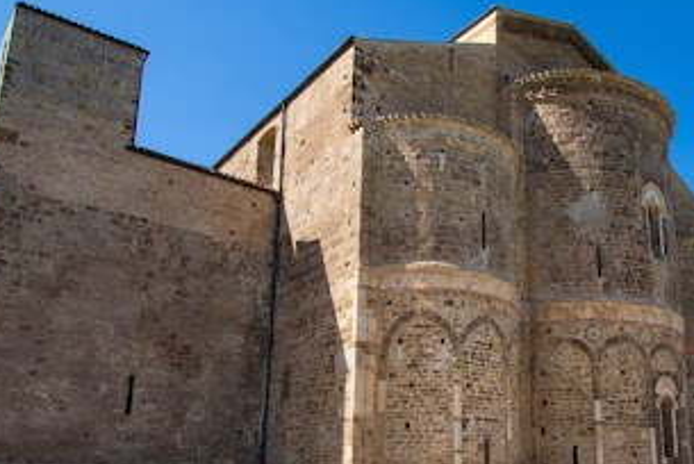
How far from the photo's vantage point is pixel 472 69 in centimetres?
2091

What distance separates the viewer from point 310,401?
17466 mm

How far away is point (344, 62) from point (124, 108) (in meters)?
5.92

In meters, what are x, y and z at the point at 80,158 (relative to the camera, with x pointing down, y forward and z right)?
(-1.75, 19.18, -6.49)

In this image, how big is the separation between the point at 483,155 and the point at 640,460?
9186 mm

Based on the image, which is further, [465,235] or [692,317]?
[692,317]

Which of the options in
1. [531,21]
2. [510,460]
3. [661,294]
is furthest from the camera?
[531,21]

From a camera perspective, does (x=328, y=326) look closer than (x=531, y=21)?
Yes

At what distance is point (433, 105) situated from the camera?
65.7 feet

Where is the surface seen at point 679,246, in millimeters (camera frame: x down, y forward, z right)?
(441, 23005, 11919)

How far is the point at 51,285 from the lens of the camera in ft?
59.1

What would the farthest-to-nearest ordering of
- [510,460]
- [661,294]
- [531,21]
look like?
[531,21], [661,294], [510,460]

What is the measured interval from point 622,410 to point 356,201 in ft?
29.7

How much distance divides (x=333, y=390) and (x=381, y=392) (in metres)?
1.42

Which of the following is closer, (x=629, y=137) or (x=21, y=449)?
(x=21, y=449)

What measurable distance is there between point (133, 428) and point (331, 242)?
22.3 ft

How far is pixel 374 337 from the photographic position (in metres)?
16.1

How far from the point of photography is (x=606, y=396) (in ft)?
56.8

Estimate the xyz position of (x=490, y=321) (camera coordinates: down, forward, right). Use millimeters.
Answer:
(2214, 16496, 3557)

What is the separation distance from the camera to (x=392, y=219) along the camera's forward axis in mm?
17276

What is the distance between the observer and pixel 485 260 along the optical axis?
55.9 ft

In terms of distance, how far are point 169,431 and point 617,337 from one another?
12.3 m

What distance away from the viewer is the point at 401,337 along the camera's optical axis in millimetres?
16160
